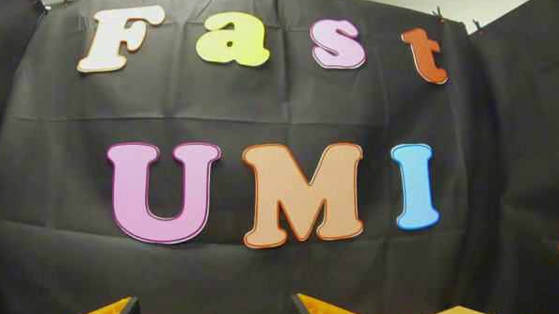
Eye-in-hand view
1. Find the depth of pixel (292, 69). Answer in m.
0.875 meters
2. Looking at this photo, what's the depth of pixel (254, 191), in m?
0.748 meters
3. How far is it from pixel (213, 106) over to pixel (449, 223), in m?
0.815 meters
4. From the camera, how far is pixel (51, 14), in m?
0.778 meters
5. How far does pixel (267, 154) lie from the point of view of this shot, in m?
0.776 meters
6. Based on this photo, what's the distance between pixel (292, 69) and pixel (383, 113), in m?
0.319 meters
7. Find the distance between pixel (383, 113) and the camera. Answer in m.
0.877 meters
